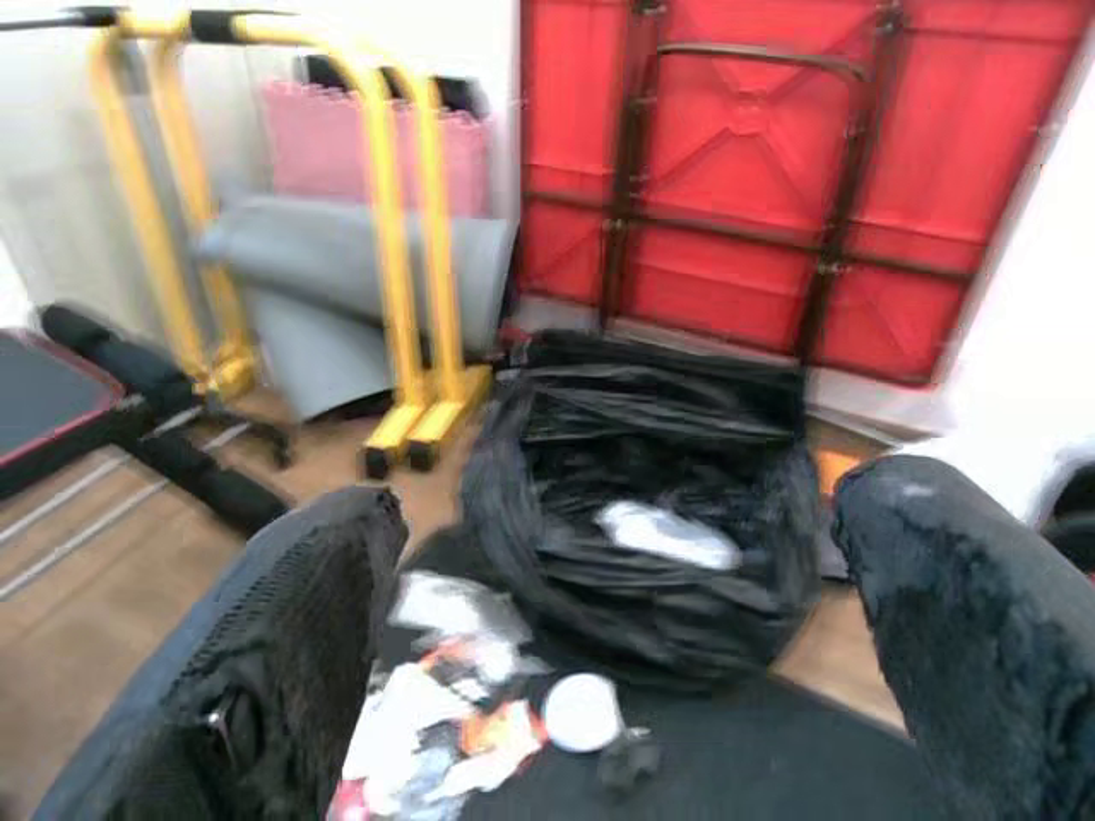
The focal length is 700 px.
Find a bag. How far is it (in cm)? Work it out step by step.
Pixel: (644, 512)
Edge pixels: (463, 484), (813, 540)
Apparent size = √((813 − 463)² + (540 − 484)²) = 354 px
Actual size ≈ 49.0 cm
Depth = focal length × actual size / apparent size = 700 × 49.0 / 354 = 96.9 cm
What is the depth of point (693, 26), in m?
1.138
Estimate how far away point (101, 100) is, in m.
1.219
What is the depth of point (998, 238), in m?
1.103
